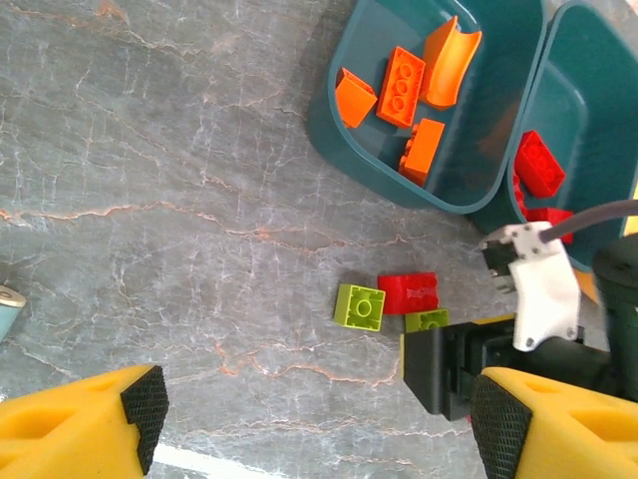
<question>For the gripper to distance itself from the lime rectangular brick at (x=360, y=304), does it need to move left or right?</question>
<answer>left</answer>
<question>Is the end effector offset to the left relative to the orange brick at (x=404, y=72)? Return a boolean.</question>
<answer>true</answer>
<question>Is 600 mm forward too far, in the sense that the gripper's fingertips would go past the orange brick at (x=404, y=72)? Return a boolean.</question>
<answer>true</answer>
